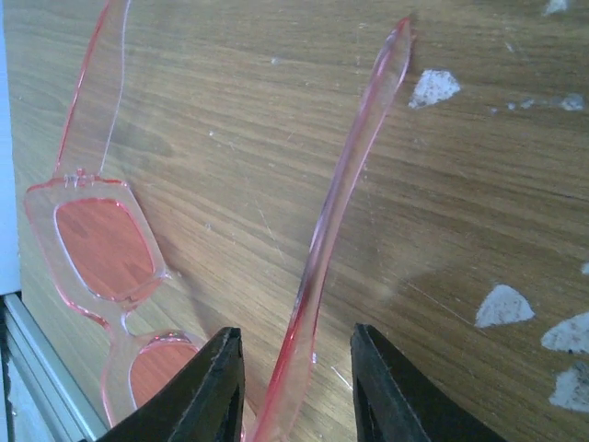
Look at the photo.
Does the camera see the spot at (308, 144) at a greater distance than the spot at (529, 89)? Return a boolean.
true

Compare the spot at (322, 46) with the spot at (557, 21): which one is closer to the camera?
spot at (557, 21)

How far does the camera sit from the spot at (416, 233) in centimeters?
9.0

